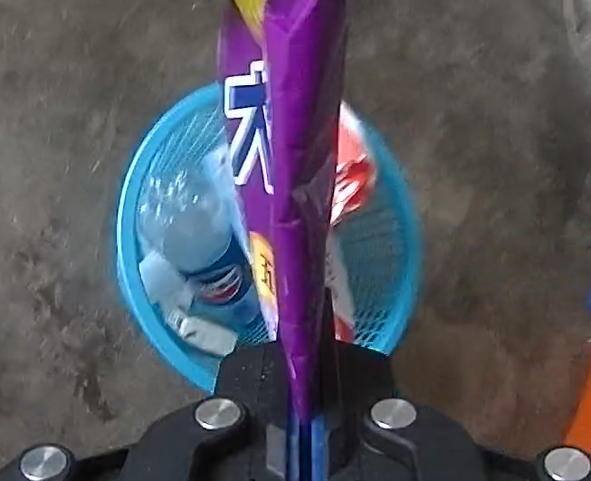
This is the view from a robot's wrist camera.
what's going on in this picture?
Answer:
a gripper is holding a purple snack bag over a blue basket with a pepsi bottle and other trash in it.
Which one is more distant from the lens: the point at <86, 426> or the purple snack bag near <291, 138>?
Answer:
The farther one is the point at <86, 426>.
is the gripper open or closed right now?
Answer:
it's closed on a purple bag.
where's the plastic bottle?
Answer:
in the blue basket
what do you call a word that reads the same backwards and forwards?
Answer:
a palindrome
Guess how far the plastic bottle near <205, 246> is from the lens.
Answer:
Approximately 15in.
